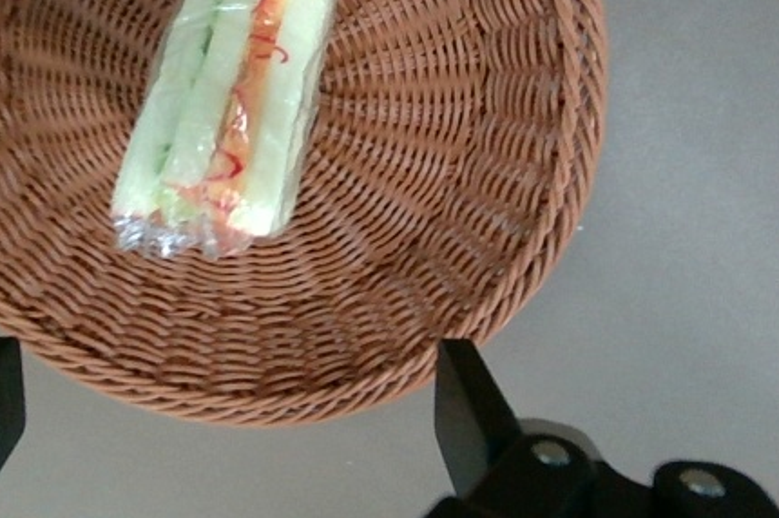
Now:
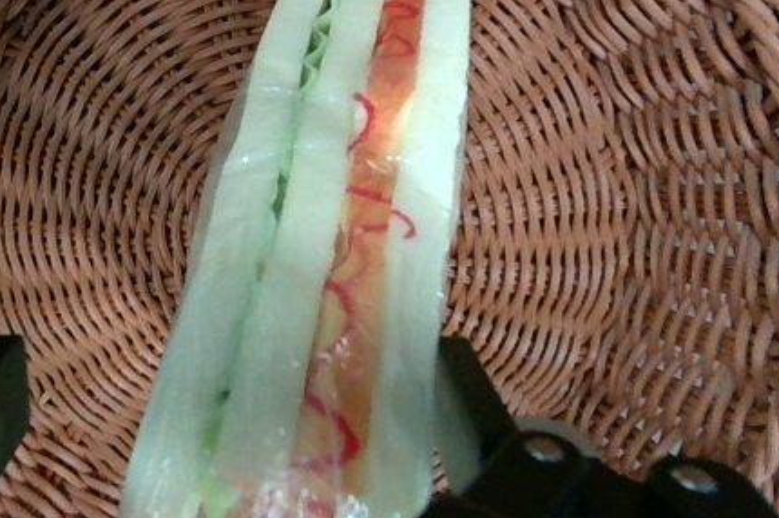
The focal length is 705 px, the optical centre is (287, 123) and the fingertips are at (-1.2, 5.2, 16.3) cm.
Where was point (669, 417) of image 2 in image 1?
[500, 203]
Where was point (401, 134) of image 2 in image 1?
[284, 1]
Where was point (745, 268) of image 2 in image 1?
[541, 96]
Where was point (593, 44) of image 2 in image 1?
out of view
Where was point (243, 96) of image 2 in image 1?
out of view
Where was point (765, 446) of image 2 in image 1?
[547, 211]
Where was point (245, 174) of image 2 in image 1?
[185, 27]
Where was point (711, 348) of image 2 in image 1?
[524, 153]
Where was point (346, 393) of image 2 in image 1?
[237, 143]
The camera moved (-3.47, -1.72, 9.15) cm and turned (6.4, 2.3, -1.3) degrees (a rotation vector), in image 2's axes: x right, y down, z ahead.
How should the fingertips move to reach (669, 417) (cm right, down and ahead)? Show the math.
Same point in image 1: (500, 203)
Lens distortion: small
Without the rotation = (500, 203) rotated by (-6.4, -2.3, 1.3) degrees = (470, 287)
Disparity in x = 470 − 669 = -199 px
Pixels from centre = 470 − 287 = 183 px
Depth = (focal length × move right − pixels from centre × move ahead) ÷ disparity = (705 × (-3.47) − 183 × 9.15) ÷ (-199) = (-2446.35 − 1674.45) ÷ (-199) = -4120.8 ÷ (-199) = 20.7 cm
Right of the camera = (x − centre x) × depth ÷ focal length = (669 − 287) × 20.7 ÷ 705 = 11.2 cm
Down from the camera = (y − centre y) × depth ÷ focal length = (417 − 123) × 20.7 ÷ 705 = 8.6 cm
Offset = (right, down, depth) − fingertips = (11.2, 8.6, 20.7) − (-1.2, 5.2, 16.3) = (12.4, 3.4, 4.4) cm
If I closed now, would that point be between the fingertips? no
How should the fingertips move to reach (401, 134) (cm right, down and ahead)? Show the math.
Same point in image 1: (284, 1)
Lens distortion: small
Without the rotation = (284, 1) rotated by (-6.4, -2.3, 1.3) degrees = (258, 80)
Disparity in x = 258 − 401 = -143 px
Pixels from centre = 258 − 287 = -29 px
Depth = (focal length × move right − pixels from centre × move ahead) ÷ disparity = (705 × (-3.47) − (-29) × 9.15) ÷ (-143) = (-2446.35 − (-265.35)) ÷ (-143) = -2181 ÷ (-143) = 15.3 cm
Right of the camera = (x − centre x) × depth ÷ focal length = (401 − 287) × 15.3 ÷ 705 = 2.5 cm
Down from the camera = (y − centre y) × depth ÷ focal length = (134 − 123) × 15.3 ÷ 705 = 0.2 cm
Offset = (right, down, depth) − fingertips = (2.5, 0.2, 15.3) − (-1.2, 5.2, 16.3) = (3.7, -5.0, -1.0) cm
If I closed now, would that point be between the fingertips? no
